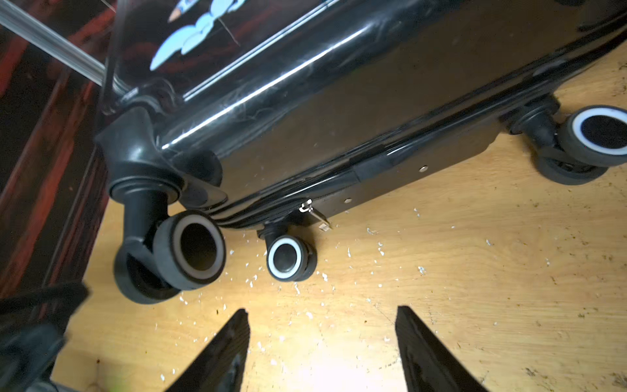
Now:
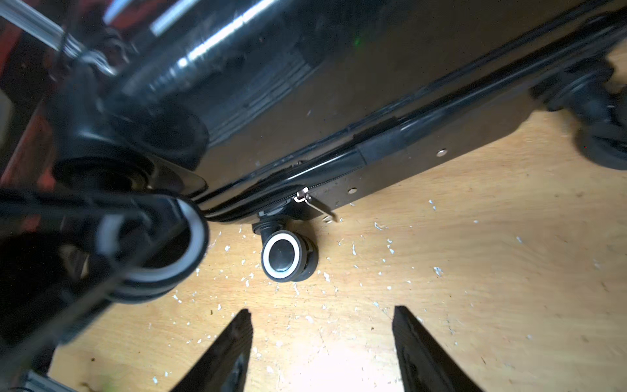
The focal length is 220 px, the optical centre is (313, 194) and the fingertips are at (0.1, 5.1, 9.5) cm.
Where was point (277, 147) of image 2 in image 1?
[286, 169]
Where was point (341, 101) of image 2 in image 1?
[338, 134]
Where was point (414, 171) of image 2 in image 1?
[401, 183]
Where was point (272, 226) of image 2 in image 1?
[275, 231]
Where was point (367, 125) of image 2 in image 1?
[361, 151]
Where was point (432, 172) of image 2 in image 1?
[416, 184]
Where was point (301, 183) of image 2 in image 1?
[306, 196]
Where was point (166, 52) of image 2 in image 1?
[211, 104]
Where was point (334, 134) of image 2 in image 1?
[334, 158]
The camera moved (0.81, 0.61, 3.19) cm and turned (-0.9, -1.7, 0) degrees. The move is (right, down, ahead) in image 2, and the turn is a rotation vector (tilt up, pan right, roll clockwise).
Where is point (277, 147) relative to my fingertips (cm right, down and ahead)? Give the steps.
Same point in image 1: (286, 169)
Lens distortion: small, but non-square pixels can throw off triangulation
Depth by eye ≈ 12.8 cm
Right of the camera = (x - centre x) × depth / focal length = (277 - 313) × 12.8 / 220 = -2.1 cm
Down from the camera = (y - centre y) × depth / focal length = (147 - 194) × 12.8 / 220 = -2.7 cm
From the fingertips = (right, down, depth) - fingertips = (-2.1, -2.7, 12.8) - (0.1, 5.1, 9.5) = (-2.2, -7.8, 3.3) cm
Would closing now pinch that exact spot? no
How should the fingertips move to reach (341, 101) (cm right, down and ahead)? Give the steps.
Same point in image 1: (338, 134)
Lens distortion: small
Corrected for the turn = (338, 134) rotated by (0.9, 1.7, 0) degrees = (345, 130)
Shift in y = 130 - 101 = 29 px
Pixels from centre = 130 - 194 = -64 px
Depth = (focal length × move down - pixels from centre × move ahead) / shift = (220 × 0.61 - (-64) × 3.19) / 29 = (134.2 - (-204.16)) / 29 = 338.36 / 29 = 11.7 cm
Right of the camera ≈ 1.5 cm
Down from the camera ≈ -4.6 cm
From the fingertips = (right, down, depth) - fingertips = (1.5, -4.6, 11.7) - (0.1, 5.1, 9.5) = (1.4, -9.7, 2.2) cm
Would closing now pinch that exact spot? no
